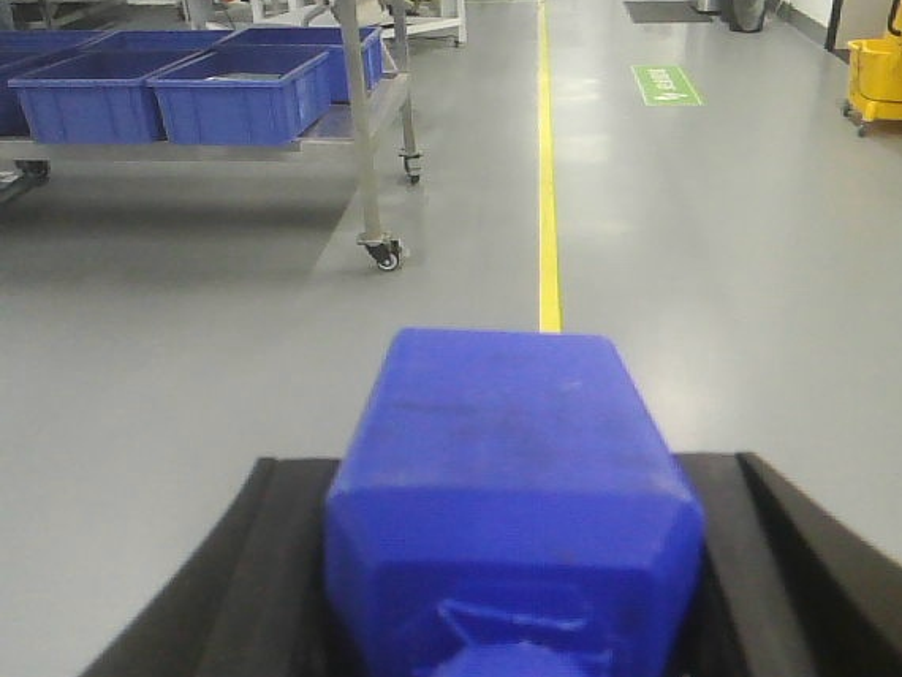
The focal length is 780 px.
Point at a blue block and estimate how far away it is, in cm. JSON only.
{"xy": [511, 503], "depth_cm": 8.2}
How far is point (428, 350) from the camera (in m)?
0.113
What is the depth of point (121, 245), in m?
2.437
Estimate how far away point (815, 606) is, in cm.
8.1
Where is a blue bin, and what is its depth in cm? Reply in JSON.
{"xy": [276, 92], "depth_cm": 196.9}
